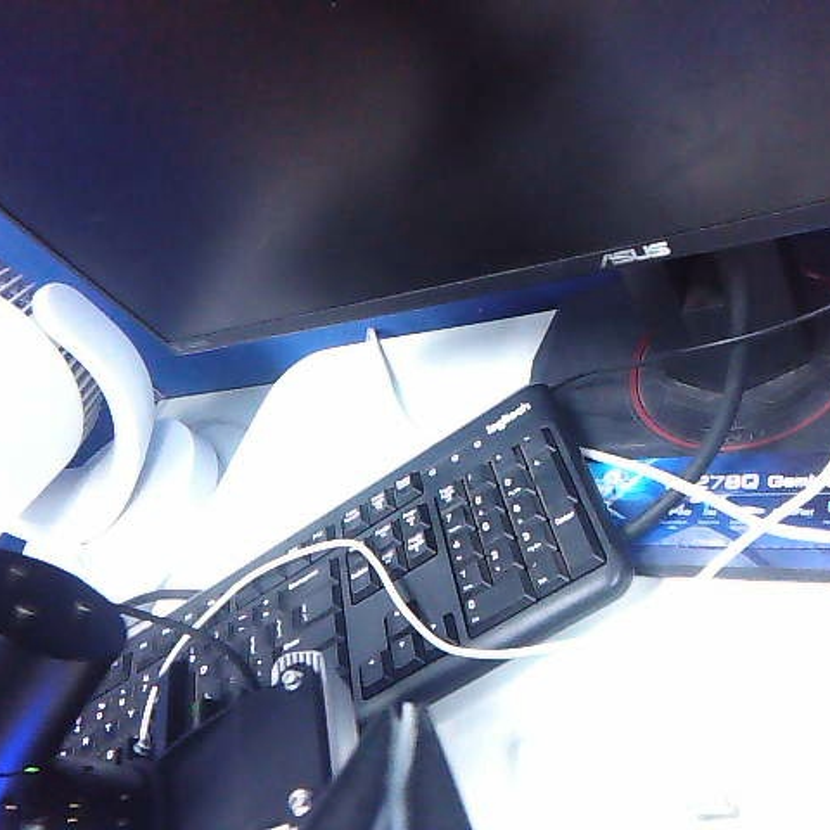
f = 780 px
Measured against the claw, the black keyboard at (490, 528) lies right.
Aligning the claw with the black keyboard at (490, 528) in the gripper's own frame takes 0.01 m right and 0.18 m down.
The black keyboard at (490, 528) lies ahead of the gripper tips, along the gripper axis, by 0.25 m.
